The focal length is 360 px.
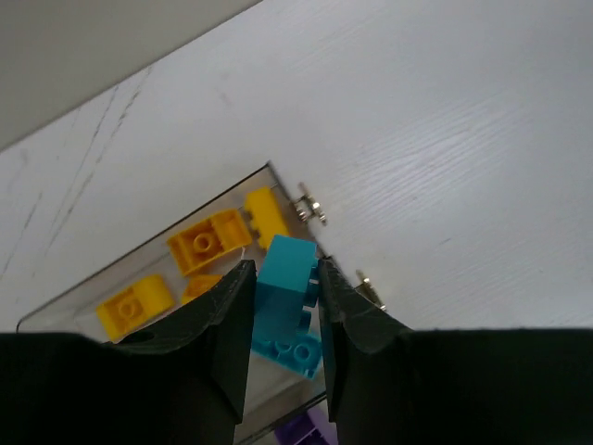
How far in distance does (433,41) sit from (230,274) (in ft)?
0.996

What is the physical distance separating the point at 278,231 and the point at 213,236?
0.165 ft

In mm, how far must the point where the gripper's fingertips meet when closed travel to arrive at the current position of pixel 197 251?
151

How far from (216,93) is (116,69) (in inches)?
3.58

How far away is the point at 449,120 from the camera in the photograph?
12.34 inches

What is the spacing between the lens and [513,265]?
30.0cm

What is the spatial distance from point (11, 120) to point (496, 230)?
43.3 cm

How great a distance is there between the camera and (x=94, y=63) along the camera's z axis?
32.2 centimetres

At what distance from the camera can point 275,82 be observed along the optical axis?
0.327 metres

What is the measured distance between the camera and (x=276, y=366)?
12.04 inches

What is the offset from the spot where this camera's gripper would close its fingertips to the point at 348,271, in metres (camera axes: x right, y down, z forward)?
(0.048, 0.021, 0.160)

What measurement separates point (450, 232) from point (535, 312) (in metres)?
0.094

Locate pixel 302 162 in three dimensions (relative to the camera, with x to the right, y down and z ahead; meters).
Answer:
(0.003, -0.057, 0.320)

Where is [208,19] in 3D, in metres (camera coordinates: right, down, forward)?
(-0.081, -0.187, 0.323)

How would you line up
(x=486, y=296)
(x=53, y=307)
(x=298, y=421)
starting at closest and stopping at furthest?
(x=298, y=421)
(x=486, y=296)
(x=53, y=307)

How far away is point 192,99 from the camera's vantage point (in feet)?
1.087

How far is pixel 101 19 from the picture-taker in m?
0.330

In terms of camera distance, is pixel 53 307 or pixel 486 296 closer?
pixel 486 296

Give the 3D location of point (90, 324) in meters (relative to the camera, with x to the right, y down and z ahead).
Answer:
(-0.186, 0.087, 0.320)

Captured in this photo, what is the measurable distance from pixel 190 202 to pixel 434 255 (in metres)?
0.217

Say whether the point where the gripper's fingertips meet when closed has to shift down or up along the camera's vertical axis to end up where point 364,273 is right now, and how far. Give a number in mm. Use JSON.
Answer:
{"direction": "down", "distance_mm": 22}

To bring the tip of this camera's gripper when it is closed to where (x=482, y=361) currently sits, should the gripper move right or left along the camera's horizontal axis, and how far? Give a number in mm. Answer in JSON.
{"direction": "right", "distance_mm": 22}

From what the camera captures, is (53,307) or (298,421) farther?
(53,307)

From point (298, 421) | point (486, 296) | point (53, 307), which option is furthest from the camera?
point (53, 307)

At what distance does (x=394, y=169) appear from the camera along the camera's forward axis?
31.4 centimetres

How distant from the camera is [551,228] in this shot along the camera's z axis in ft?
0.986
